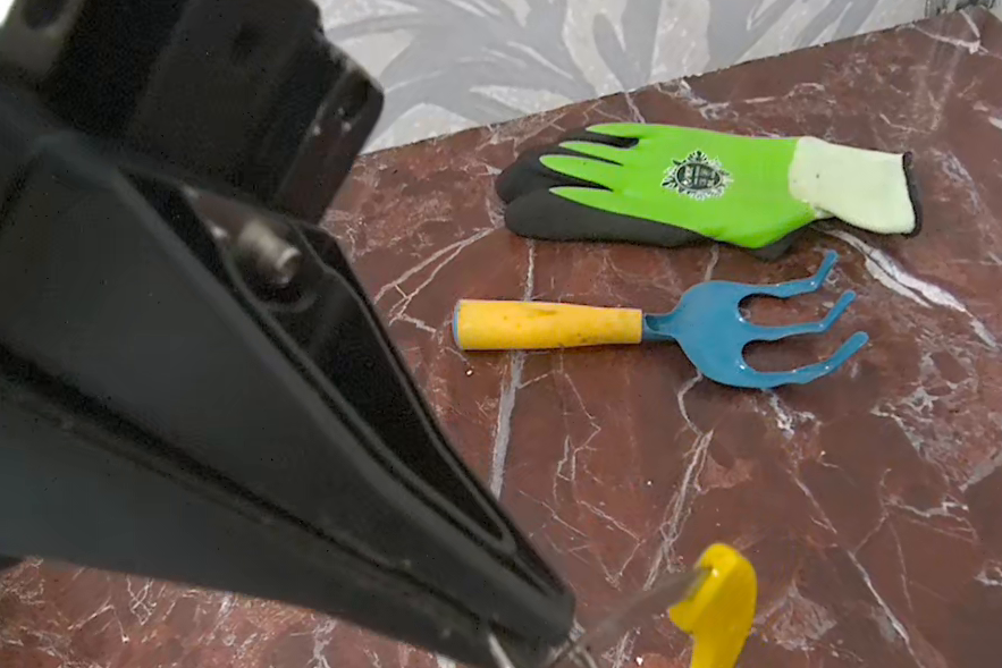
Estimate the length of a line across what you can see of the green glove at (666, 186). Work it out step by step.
Actual size ≈ 24.7 cm
Edges: (501, 174), (916, 206)
Apparent size = √((916 − 501)² + (206 − 174)²) = 416 px
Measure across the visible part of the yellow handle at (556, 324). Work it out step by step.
Actual size ≈ 10.1 cm
Edges: (455, 324), (642, 324)
Apparent size = 642 − 455 = 187 px
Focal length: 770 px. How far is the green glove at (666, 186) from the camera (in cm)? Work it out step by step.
Depth = focal length × actual size ÷ apparent size = 770 × 24.7 ÷ 416 = 45.7 cm
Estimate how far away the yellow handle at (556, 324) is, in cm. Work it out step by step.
Depth = focal length × actual size ÷ apparent size = 770 × 10.1 ÷ 187 = 41.6 cm
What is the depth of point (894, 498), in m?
0.355
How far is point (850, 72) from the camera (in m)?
0.544
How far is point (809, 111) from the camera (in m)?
0.524
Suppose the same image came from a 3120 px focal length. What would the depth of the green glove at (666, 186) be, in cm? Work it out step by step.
Depth = focal length × actual size ÷ apparent size = 3120 × 24.7 ÷ 416 = 185.2 cm
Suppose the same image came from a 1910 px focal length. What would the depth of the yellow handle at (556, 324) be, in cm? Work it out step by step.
Depth = focal length × actual size ÷ apparent size = 1910 × 10.1 ÷ 187 = 103.2 cm
